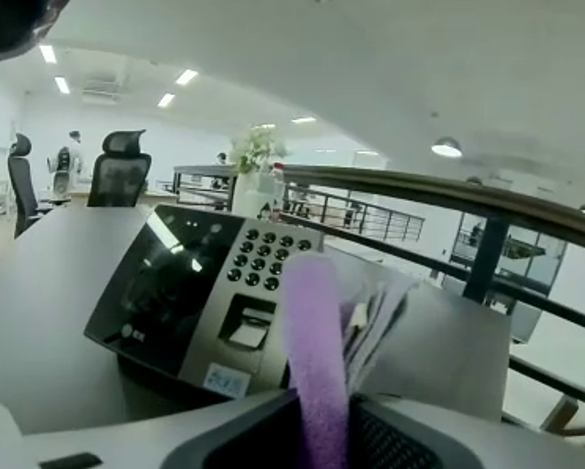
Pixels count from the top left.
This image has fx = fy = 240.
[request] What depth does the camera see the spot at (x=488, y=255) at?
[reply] About 0.48 m
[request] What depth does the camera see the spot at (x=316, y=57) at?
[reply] About 3.03 m
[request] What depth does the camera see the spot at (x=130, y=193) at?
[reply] About 1.29 m
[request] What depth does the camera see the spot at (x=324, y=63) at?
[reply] About 3.14 m
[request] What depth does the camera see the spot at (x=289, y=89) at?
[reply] About 3.29 m
